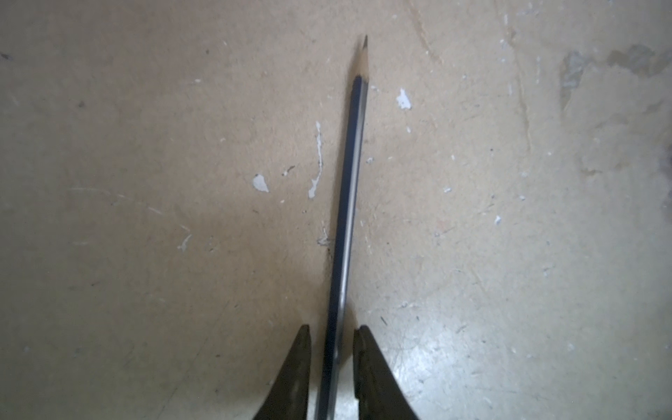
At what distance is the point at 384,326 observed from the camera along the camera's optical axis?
0.102 meters

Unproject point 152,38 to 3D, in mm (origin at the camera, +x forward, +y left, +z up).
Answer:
(96, 74, 65)

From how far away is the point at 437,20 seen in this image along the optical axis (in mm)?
108

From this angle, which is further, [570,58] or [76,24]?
[570,58]

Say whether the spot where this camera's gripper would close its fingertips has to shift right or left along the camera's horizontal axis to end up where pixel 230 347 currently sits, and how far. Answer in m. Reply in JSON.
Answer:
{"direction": "left", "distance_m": 0.043}

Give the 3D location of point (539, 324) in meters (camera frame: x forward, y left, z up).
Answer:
(0.109, -0.095, -0.051)

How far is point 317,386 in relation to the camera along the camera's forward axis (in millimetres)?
98

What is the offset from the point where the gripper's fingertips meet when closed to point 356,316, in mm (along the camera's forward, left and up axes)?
(6, -9, 7)

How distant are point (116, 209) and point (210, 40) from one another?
7.5 centimetres

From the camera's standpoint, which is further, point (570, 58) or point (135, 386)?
point (570, 58)

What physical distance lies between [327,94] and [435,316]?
10.3cm

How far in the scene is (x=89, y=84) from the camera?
0.306 feet

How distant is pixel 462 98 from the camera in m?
0.108

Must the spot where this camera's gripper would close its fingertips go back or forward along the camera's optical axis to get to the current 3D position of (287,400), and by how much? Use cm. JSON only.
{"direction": "back", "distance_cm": 3.4}

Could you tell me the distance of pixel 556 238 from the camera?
11.1cm

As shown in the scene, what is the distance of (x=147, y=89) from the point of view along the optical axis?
0.312ft

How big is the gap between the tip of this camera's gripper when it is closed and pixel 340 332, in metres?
0.004

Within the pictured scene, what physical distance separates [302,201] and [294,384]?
0.059 meters

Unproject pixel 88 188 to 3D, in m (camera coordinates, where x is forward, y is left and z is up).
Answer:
(0.092, 0.097, 0.007)

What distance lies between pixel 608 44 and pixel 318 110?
14.7cm

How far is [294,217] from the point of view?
0.099 m

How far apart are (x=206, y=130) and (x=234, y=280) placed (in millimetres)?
59

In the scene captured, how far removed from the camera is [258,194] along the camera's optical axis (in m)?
0.098

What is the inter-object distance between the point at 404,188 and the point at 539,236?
6.8 cm
